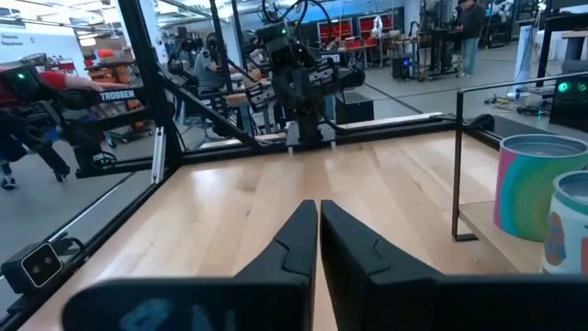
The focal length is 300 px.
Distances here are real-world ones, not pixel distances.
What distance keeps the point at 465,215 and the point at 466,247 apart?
0.043 metres

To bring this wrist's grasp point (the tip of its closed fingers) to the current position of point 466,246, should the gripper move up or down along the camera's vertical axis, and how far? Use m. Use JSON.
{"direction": "down", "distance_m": 0.078}

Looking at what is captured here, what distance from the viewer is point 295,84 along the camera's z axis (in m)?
0.572

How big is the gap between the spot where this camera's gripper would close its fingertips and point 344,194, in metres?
0.409

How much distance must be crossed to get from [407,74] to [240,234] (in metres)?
5.541

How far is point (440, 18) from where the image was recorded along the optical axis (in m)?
4.804

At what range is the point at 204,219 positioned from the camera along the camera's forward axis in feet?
1.654

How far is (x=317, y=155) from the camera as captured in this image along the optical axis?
0.705 metres

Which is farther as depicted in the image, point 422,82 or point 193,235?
point 422,82

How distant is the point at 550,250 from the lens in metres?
0.213

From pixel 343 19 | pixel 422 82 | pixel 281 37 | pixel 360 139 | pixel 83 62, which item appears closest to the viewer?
pixel 281 37

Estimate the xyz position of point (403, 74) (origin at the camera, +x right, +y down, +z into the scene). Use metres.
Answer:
(1.965, -1.592, 5.294)

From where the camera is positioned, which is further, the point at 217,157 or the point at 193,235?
the point at 217,157

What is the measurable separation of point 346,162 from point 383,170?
88 mm

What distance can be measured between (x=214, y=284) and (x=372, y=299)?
0.143 feet

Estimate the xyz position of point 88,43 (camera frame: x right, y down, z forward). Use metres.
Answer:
(-2.713, -1.594, 3.900)

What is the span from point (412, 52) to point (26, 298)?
569.8 centimetres

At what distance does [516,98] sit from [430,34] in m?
1.808

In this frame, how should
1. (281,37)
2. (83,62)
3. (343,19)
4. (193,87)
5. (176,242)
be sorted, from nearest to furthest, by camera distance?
(176,242) → (281,37) → (193,87) → (83,62) → (343,19)

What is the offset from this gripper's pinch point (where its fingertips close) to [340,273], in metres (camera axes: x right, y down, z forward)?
(0.003, 0.013, -0.023)

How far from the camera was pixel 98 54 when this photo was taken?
3.968 m

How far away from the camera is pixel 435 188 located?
483mm

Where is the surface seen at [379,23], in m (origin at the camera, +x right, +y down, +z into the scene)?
(1.453, -2.370, 4.990)

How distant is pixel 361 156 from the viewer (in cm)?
66.3

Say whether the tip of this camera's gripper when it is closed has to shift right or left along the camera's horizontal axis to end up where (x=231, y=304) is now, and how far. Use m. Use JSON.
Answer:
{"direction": "left", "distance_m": 0.018}

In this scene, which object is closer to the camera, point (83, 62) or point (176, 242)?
point (176, 242)

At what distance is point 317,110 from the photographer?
0.734m
